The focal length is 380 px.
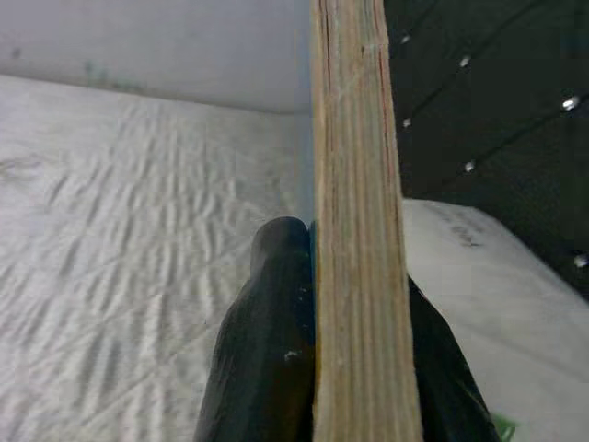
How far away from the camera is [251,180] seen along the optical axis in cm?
89.4

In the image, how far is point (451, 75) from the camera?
2.700 feet

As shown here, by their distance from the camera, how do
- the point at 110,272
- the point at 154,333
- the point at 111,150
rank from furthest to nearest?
the point at 111,150 > the point at 110,272 > the point at 154,333

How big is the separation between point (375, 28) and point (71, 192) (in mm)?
767

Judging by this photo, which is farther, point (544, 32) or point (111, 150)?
point (111, 150)

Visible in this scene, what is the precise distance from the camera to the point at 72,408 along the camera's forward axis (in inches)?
15.86

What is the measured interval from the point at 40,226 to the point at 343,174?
69.4cm

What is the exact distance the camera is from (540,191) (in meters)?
0.616

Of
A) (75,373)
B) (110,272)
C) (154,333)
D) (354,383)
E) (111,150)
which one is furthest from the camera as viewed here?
(111,150)

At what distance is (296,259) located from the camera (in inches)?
3.04

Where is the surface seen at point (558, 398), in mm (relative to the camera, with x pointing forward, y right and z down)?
(354, 246, 166)

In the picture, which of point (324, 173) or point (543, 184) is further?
point (543, 184)

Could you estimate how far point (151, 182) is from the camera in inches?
31.16

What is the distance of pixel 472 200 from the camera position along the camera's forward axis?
75.3 centimetres

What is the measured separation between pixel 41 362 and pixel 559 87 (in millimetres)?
821

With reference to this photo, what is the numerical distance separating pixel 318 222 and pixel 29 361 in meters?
0.506

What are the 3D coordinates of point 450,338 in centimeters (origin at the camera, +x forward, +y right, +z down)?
(7.1, 2.9, 2.2)

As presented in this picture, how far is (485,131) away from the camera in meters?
0.729

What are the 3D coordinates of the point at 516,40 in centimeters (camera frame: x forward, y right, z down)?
(66.8, 39.4, -32.4)

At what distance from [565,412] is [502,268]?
18.2cm

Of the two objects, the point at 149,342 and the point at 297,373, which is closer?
the point at 297,373

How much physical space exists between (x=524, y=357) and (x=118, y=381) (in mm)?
446

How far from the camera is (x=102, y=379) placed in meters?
0.435
